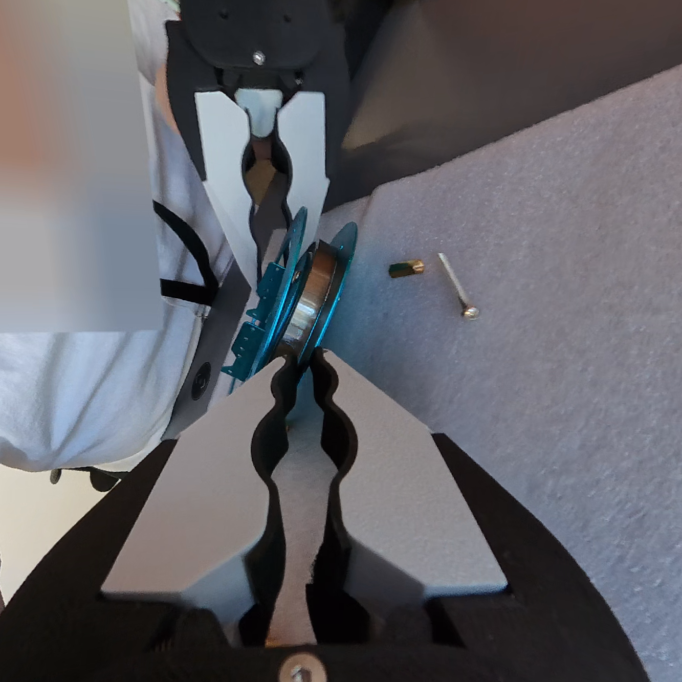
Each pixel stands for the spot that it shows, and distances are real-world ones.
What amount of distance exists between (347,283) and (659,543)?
169 millimetres

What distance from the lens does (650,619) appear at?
3.35 inches

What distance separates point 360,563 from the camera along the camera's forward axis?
6.5 centimetres

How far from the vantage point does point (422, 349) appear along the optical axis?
0.546ft

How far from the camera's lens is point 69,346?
1.017 feet

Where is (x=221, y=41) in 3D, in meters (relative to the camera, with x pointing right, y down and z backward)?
(-0.060, -0.144, -0.218)

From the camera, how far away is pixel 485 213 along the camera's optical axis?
0.569ft

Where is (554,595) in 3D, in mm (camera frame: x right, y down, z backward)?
(32, 39, -61)

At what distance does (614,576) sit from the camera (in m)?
0.093

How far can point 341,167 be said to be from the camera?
0.976ft

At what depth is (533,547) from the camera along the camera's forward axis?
0.069m

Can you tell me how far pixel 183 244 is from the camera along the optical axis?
1.254 feet

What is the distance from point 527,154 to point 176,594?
0.183m

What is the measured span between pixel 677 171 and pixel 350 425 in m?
0.114

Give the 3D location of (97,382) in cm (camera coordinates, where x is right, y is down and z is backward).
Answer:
(-21.0, 3.8, -33.6)

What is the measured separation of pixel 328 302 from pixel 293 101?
135mm

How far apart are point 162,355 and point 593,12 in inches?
14.25
